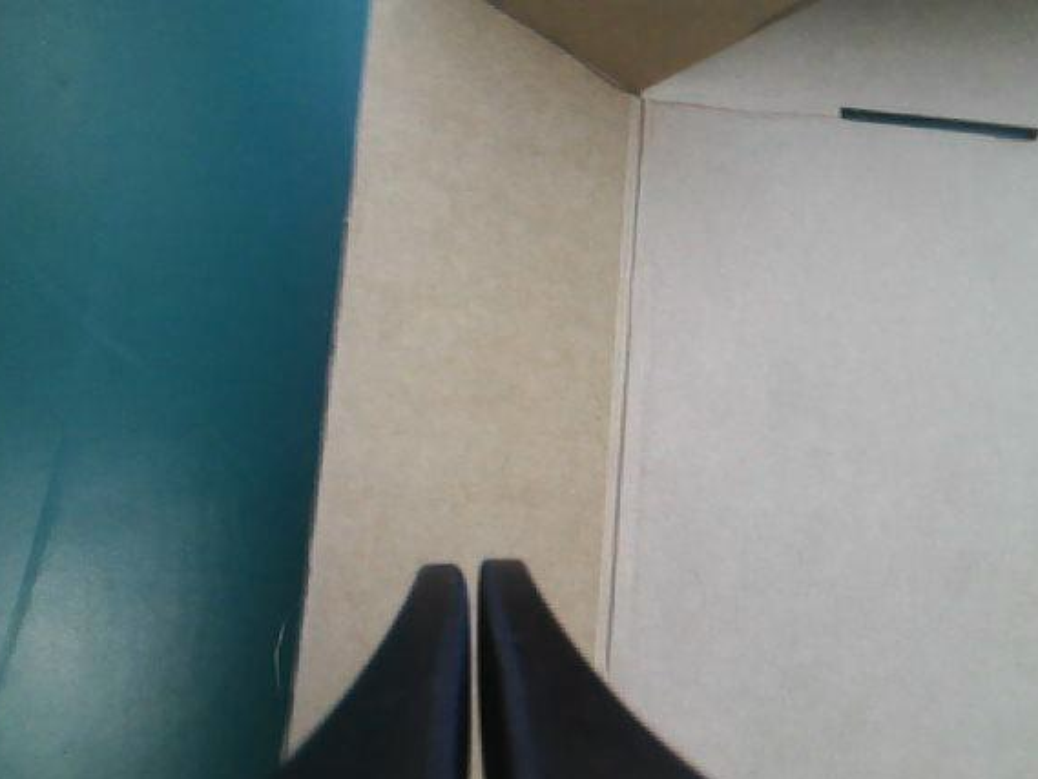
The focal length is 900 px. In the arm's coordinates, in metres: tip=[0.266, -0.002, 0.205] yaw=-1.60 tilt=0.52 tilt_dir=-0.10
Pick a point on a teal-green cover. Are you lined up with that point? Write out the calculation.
Teal-green cover: pixel (121, 174)
Spot straight below the gripper: (453, 580)
Error right in the image: about -0.096 m
Error up in the image: about 0.120 m
Image right, in the arm's axes = (cos(yaw), sin(yaw)) = (cos(-1.60), sin(-1.60)) = (-0.029, -1.000)
Image up, in the arm's axes = (-sin(yaw), cos(yaw)) = (1.000, -0.029)
Move = error right * image right + error up * image up = -0.096 * (-0.029, -1.000) + 0.120 * (1.000, -0.029) = (0.123, 0.093) m
New position = tip + move = (0.266, -0.002) + (0.123, 0.093) = (0.389, 0.091) m
Distance to move = sqrt(0.123^2 + 0.093^2) = 0.154 m
Lined up (within 0.02 m)? 0.154 >= 0.02, so no
